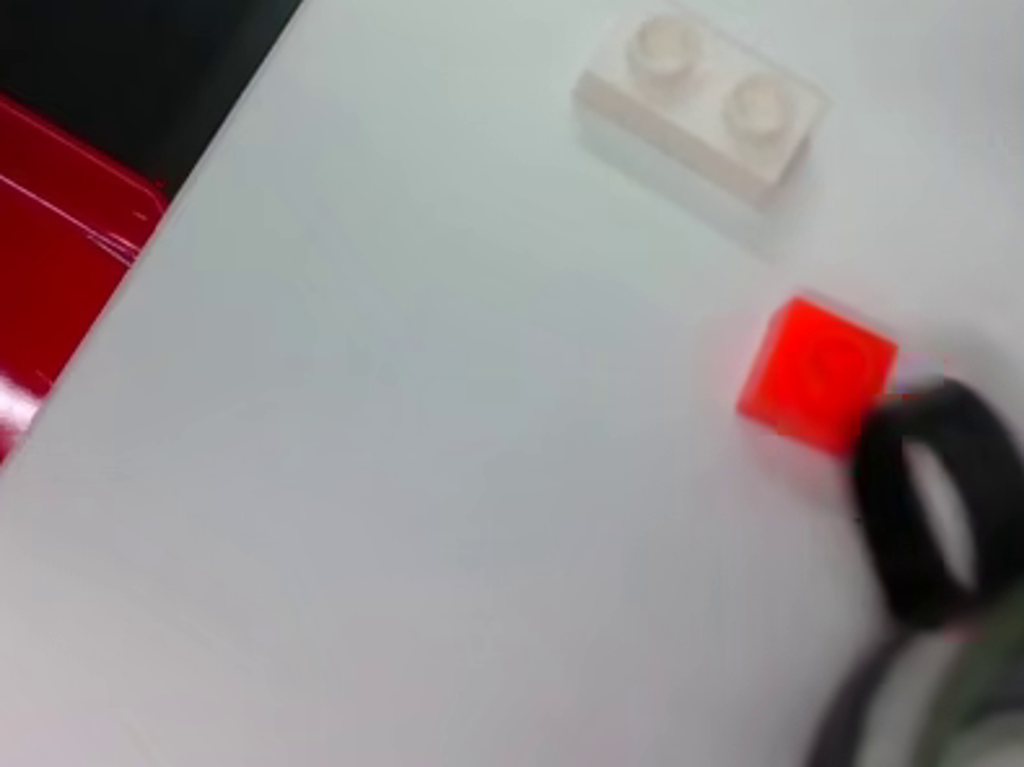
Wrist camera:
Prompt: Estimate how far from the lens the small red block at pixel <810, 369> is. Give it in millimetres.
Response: Estimated at 209 mm.

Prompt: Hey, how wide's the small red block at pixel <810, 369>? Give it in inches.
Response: Around 0.6 in, I'd say.

